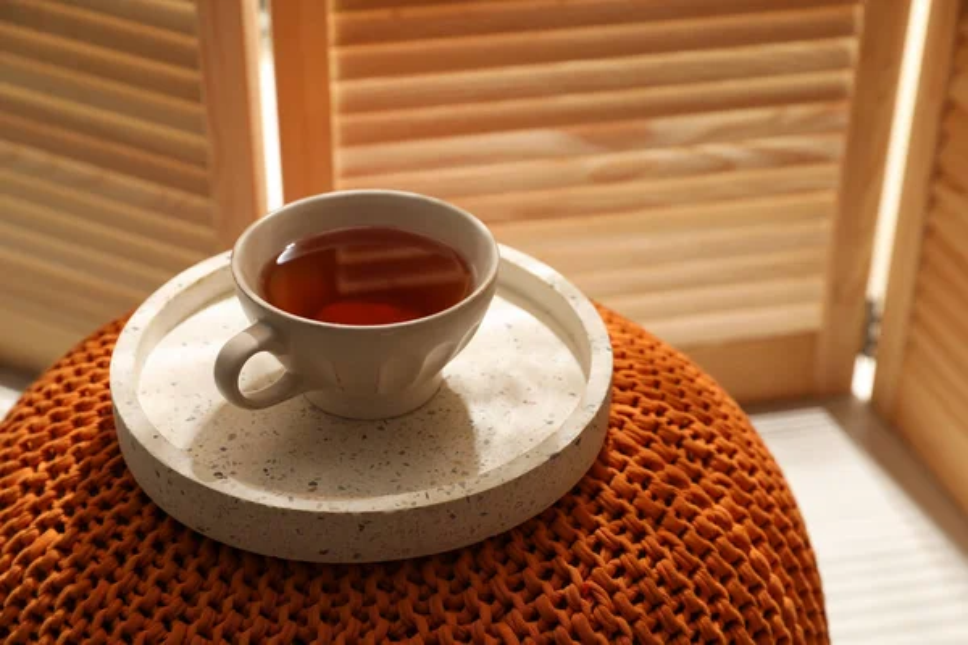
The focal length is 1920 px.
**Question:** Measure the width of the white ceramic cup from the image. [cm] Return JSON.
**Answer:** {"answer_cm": 9.0}

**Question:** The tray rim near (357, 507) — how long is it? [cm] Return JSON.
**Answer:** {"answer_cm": 19.1}

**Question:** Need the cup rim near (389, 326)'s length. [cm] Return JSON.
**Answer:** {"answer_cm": 10.4}

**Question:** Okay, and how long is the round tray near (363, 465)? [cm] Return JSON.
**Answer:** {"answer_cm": 18.9}

